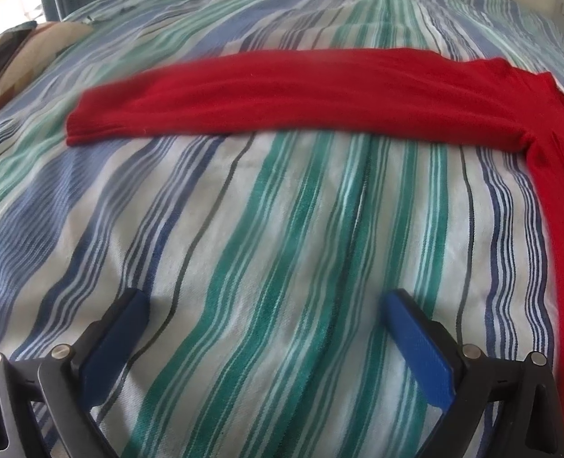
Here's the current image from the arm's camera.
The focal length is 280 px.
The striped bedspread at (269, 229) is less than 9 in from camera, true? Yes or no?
Yes
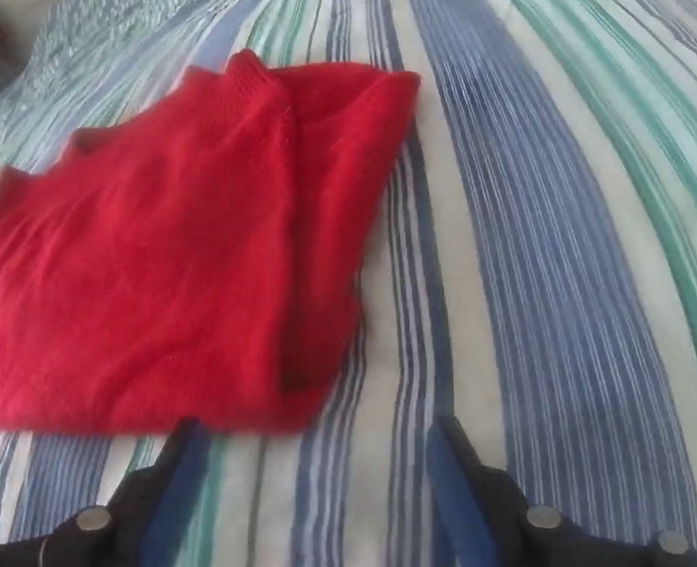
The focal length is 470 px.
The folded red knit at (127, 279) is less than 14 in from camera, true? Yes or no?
Yes
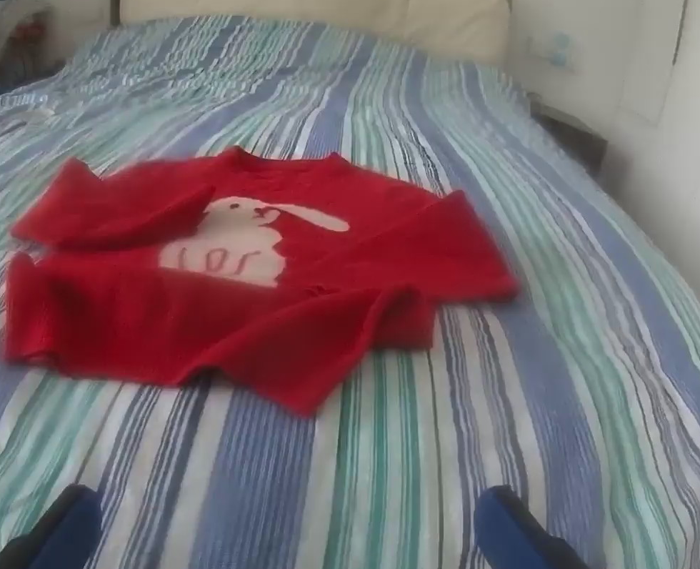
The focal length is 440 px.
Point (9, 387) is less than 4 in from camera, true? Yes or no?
No
